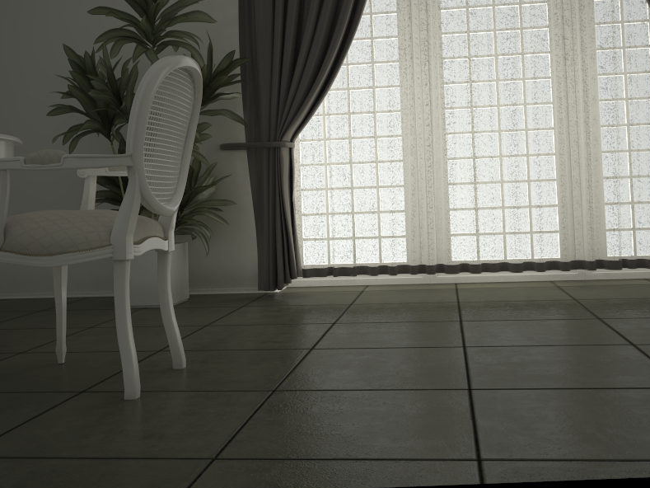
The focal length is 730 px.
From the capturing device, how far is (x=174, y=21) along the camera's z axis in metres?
3.92

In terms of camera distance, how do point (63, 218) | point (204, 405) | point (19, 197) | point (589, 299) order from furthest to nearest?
point (19, 197), point (589, 299), point (63, 218), point (204, 405)

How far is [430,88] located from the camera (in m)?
4.45

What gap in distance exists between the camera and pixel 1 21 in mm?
4982

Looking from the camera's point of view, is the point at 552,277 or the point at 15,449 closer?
the point at 15,449

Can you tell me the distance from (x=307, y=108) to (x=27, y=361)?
7.23ft

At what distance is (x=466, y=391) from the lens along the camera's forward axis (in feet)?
7.08

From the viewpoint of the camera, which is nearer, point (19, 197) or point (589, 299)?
point (589, 299)

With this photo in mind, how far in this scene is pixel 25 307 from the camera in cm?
457

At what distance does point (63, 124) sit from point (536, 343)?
357cm

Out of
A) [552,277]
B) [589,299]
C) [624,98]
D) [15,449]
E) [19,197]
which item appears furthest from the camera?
[19,197]

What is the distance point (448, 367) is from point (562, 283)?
7.73 ft

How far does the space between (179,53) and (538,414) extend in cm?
368

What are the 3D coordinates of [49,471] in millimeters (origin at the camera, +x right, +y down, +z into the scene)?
(-601, 491, 1677)

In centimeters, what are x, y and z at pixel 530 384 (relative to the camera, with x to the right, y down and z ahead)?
(61, 42, 219)

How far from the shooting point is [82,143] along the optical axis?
494 cm

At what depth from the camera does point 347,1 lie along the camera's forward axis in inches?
169

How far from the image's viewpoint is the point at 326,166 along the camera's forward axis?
4.66 meters

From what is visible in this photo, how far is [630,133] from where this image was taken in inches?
168

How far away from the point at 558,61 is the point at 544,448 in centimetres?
321

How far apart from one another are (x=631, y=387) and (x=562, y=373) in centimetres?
25

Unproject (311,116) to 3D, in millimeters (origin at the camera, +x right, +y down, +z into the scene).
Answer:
(-82, -783, 4439)

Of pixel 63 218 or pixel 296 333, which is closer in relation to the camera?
pixel 63 218
